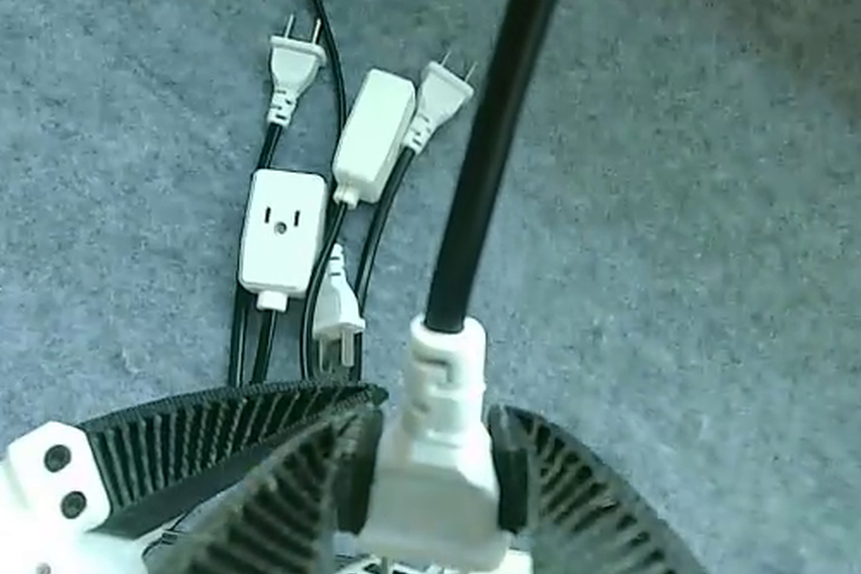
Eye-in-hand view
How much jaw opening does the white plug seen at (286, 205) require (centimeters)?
3.0 centimeters
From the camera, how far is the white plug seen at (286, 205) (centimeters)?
32.0 centimeters
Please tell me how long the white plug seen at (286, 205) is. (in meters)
0.057 meters
